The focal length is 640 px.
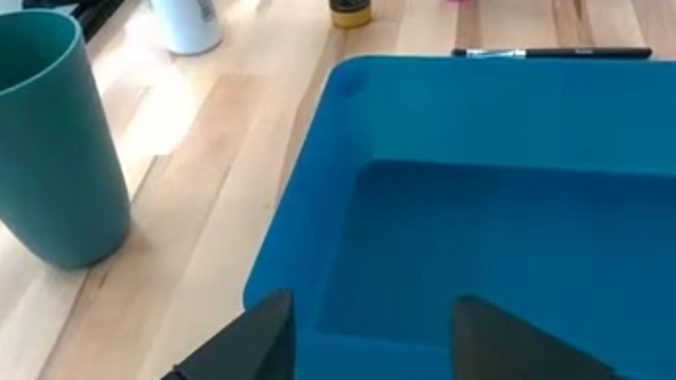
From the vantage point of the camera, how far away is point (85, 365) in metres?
0.30

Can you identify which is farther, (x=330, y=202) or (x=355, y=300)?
(x=330, y=202)

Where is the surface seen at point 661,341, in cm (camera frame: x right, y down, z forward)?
(14.2, 6.7, 28.2)

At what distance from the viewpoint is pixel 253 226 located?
364 millimetres

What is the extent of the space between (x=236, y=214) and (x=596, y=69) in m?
0.21

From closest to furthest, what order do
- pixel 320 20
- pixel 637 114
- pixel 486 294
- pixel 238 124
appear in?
pixel 486 294, pixel 637 114, pixel 238 124, pixel 320 20

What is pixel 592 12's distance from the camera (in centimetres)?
49.4

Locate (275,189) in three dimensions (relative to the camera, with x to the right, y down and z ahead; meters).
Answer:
(-0.038, -0.001, 0.385)

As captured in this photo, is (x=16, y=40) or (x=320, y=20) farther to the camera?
(x=320, y=20)

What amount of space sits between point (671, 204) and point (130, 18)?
462mm

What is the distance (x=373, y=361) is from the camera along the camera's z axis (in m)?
0.23

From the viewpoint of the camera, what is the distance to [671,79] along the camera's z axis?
12.63 inches

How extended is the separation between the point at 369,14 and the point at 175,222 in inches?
9.80

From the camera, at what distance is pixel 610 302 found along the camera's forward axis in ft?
0.98

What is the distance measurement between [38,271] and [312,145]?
179mm

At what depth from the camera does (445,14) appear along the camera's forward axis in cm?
51.8

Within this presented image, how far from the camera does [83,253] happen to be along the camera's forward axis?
1.141ft

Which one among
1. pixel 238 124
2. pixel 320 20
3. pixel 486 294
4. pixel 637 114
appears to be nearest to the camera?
pixel 486 294

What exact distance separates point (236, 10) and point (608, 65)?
344 millimetres

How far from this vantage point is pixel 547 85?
0.34 meters

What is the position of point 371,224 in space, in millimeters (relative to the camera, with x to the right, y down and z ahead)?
(18, 19, 353)

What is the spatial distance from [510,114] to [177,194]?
0.20 metres
